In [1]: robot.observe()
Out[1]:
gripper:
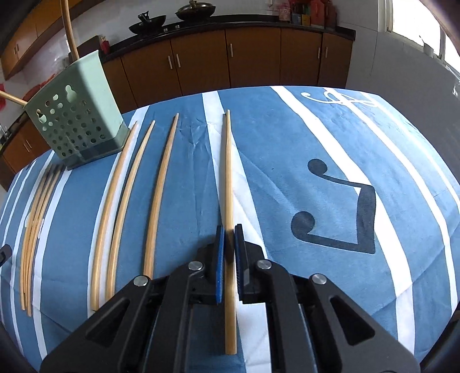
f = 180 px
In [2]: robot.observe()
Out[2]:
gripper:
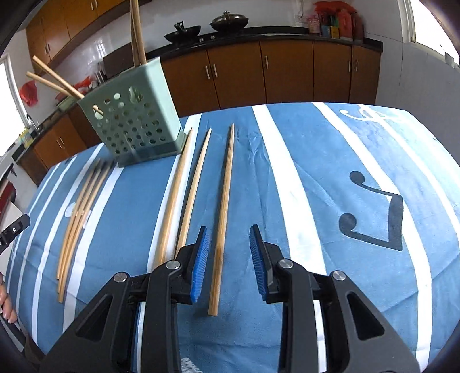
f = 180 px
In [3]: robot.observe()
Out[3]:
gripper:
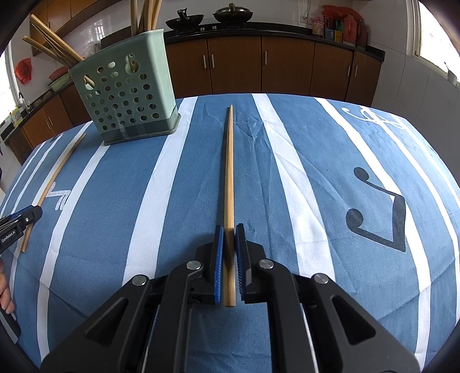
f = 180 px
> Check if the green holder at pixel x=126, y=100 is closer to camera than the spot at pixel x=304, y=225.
no
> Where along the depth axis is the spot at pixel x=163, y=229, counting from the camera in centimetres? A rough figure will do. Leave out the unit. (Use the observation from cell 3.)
14
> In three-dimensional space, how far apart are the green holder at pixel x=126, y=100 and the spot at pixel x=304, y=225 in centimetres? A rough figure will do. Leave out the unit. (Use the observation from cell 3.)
24
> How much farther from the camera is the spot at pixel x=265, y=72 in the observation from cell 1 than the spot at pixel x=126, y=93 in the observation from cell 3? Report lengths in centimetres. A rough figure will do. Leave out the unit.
99
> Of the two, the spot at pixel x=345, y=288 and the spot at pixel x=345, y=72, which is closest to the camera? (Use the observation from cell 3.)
spot at pixel x=345, y=288
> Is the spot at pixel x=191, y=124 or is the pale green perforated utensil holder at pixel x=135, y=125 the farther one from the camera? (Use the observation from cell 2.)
spot at pixel x=191, y=124
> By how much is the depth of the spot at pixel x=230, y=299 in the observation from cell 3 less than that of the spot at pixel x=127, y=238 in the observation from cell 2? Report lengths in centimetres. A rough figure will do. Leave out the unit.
8
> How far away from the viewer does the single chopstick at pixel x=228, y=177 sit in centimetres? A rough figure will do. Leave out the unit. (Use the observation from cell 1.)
16
